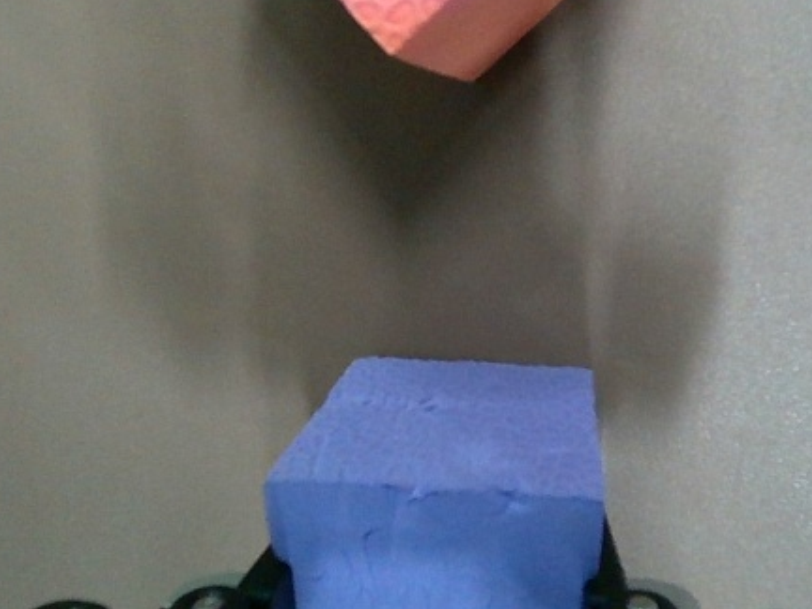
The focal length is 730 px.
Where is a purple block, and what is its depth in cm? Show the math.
Location: (435, 504)
Edges: (273, 545), (600, 545)
Size in pixels = 600 − 273 = 327 px
Actual size ≈ 5.7 cm
Depth = focal length × actual size ÷ size in pixels = 730 × 5.7 ÷ 327 = 12.7 cm
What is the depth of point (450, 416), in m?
0.147
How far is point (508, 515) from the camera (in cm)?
12.2
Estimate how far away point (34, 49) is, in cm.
17.6
